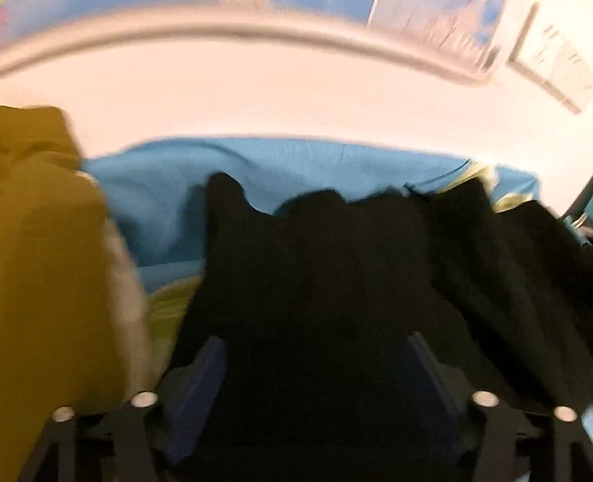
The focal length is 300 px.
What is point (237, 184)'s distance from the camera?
0.227 meters

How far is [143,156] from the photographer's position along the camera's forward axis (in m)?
0.203

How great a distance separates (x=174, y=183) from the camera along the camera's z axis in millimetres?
217

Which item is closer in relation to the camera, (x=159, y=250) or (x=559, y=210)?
(x=159, y=250)

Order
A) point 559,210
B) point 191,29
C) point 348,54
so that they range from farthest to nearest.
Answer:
point 559,210 → point 348,54 → point 191,29

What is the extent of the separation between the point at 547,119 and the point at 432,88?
0.795 feet

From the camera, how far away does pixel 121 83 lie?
0.524 ft

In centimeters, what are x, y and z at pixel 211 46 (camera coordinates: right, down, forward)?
(-5.7, -12.9, 16.5)

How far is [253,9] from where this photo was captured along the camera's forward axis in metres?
0.153

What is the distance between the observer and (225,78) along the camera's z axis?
0.613 ft

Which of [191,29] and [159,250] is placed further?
[159,250]

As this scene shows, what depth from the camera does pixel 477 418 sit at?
0.058 meters

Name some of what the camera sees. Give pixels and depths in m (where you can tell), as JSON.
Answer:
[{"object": "blue sheet", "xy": [155, 189], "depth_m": 0.213}, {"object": "black coat", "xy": [362, 277]}]

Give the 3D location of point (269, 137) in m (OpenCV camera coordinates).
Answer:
(-0.023, -0.085, 0.237)

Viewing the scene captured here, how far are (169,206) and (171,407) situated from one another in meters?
0.183

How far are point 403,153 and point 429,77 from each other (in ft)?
0.279

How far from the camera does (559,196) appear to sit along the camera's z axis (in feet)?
1.624

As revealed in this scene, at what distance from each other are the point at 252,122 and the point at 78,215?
15.0cm
